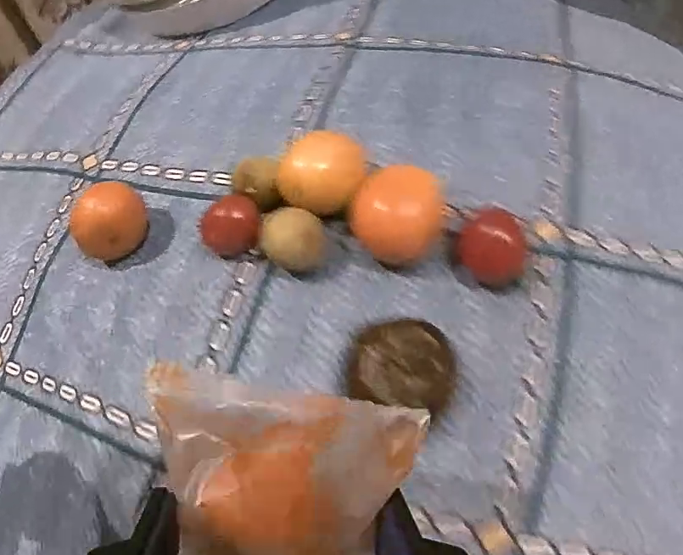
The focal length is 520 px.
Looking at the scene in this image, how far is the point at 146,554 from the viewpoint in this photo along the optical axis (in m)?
0.080

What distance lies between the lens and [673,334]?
18.4 cm

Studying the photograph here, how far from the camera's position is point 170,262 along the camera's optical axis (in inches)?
9.46

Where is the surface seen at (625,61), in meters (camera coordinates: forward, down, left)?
(0.270, -0.140, -0.177)

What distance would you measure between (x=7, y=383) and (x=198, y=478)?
0.560 feet

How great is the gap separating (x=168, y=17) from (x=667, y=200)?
33.9cm

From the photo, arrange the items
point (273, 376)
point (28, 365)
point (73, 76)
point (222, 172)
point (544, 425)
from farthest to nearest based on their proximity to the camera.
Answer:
1. point (73, 76)
2. point (222, 172)
3. point (28, 365)
4. point (273, 376)
5. point (544, 425)

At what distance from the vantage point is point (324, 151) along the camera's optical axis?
0.217 meters

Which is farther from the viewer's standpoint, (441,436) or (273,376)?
(273,376)

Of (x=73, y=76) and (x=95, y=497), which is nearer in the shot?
(x=95, y=497)

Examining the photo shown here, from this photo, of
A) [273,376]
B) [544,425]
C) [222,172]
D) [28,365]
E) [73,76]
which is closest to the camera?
[544,425]

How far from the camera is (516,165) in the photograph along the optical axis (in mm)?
235

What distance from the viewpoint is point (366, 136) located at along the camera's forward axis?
25.8cm

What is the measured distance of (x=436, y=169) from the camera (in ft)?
0.791

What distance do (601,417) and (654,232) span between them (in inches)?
3.66

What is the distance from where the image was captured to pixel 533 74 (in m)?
0.267

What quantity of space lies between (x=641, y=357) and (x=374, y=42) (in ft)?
0.763

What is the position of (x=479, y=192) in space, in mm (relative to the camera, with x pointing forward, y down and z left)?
(231, -40, -63)

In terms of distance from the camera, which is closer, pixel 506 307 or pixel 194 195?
pixel 506 307

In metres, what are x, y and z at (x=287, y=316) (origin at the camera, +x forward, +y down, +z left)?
(0.216, 0.016, 0.023)

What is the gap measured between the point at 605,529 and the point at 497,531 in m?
0.041

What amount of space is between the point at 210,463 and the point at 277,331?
101 mm

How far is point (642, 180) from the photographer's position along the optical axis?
0.728ft
